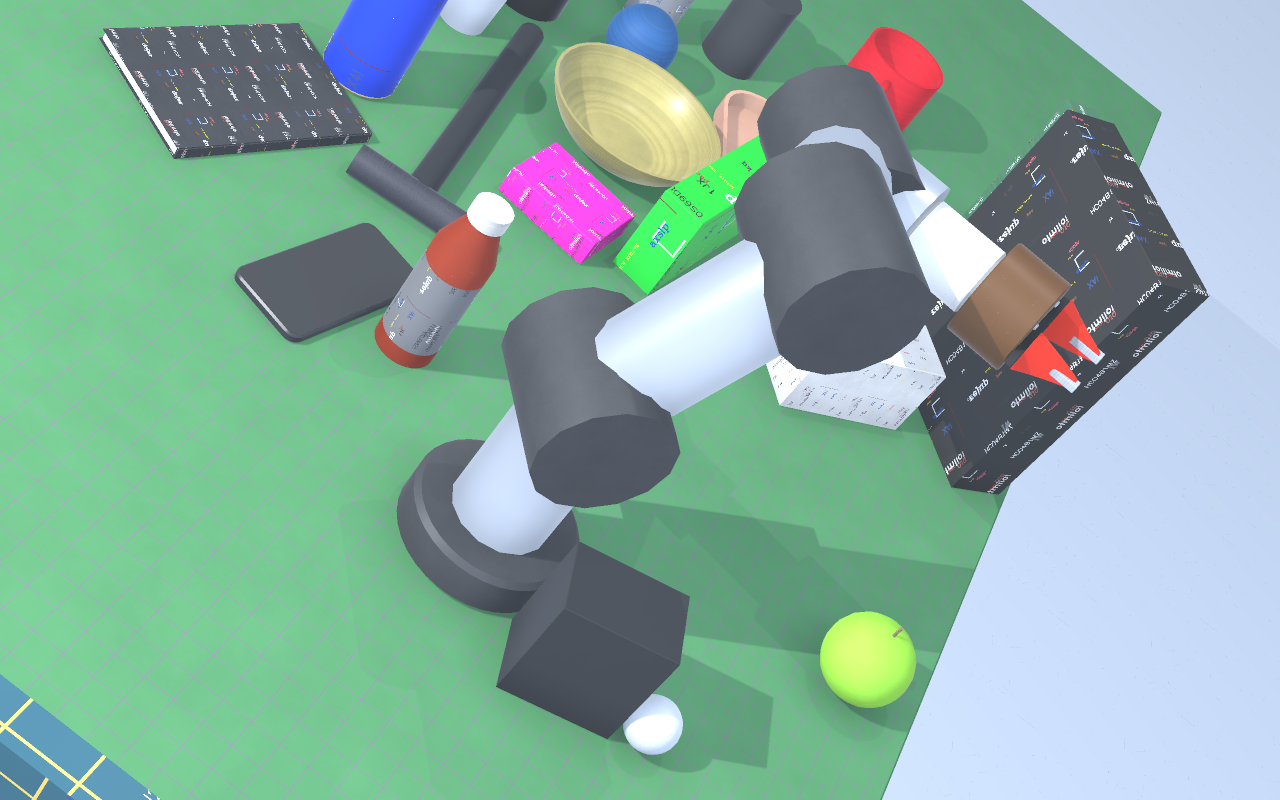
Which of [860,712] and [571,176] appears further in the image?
[571,176]

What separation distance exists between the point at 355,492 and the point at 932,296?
63.6cm

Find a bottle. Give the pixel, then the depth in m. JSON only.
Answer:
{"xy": [444, 283], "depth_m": 1.330}

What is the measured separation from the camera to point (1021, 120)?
217.3 cm

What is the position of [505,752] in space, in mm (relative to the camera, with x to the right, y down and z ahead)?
(-86, 225, 1210)

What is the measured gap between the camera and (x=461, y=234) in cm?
131.4

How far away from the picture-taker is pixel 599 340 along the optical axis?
1183 millimetres

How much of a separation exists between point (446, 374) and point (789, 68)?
2.349 feet

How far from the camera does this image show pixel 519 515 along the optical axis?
4.078ft

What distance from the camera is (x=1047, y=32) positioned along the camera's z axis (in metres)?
2.369

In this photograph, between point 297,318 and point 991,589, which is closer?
point 297,318

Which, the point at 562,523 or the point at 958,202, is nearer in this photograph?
the point at 562,523

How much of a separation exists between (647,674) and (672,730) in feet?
0.188

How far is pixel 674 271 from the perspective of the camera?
1608 mm

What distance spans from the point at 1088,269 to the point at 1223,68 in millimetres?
3658

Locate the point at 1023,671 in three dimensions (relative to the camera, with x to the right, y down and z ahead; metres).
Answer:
(0.589, 0.417, 2.913)

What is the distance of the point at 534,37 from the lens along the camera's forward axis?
1.708 metres

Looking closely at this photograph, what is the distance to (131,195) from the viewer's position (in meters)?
1.352
